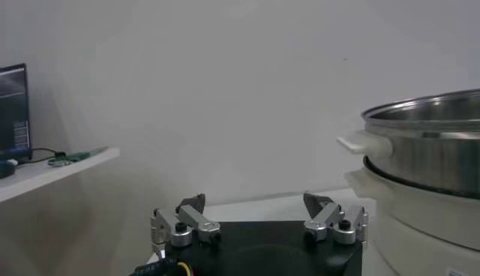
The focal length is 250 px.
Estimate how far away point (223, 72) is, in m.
0.634
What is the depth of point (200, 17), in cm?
61.6
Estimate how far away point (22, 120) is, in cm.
63.1
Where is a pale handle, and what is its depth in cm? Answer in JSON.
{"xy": [362, 143], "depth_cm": 30.7}
